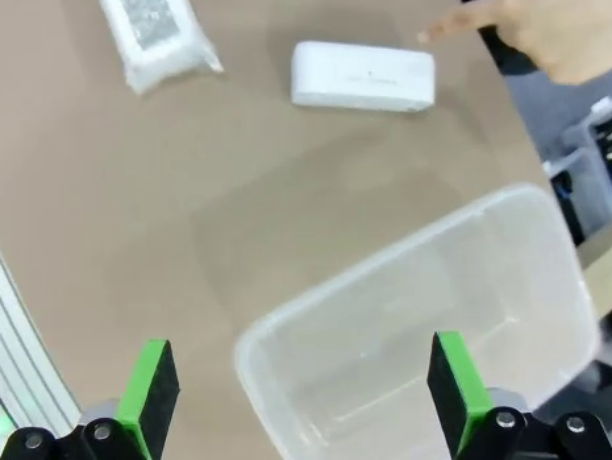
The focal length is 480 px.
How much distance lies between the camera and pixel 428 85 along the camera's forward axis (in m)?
0.428

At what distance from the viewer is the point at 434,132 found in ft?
1.644

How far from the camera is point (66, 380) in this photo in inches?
18.47

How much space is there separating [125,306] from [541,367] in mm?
442

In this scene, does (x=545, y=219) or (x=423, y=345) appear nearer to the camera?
(x=545, y=219)

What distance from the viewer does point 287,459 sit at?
1.288ft

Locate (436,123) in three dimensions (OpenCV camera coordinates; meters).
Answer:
(0.142, -0.115, 0.501)

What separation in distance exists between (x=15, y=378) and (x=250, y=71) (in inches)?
21.10

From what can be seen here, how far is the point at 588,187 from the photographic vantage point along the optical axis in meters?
1.403

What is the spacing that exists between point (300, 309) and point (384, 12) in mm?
333

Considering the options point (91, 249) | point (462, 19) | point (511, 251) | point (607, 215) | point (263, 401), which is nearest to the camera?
point (462, 19)

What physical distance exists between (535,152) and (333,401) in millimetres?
365

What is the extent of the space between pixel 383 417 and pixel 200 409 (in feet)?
0.658

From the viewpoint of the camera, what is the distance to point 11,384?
58.2 centimetres

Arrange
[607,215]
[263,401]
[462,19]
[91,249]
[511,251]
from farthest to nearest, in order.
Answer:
[607,215] → [511,251] → [91,249] → [263,401] → [462,19]

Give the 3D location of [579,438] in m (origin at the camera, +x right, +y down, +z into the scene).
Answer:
(0.059, 0.045, 0.085)

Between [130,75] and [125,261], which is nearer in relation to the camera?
[130,75]

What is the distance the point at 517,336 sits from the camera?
1.702 feet

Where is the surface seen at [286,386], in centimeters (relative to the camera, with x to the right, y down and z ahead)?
(-2.0, 16.6, 49.2)

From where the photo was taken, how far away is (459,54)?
1.646 ft

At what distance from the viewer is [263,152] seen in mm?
481

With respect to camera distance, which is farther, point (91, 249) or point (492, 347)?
point (492, 347)

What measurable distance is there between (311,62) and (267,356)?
29.5 cm
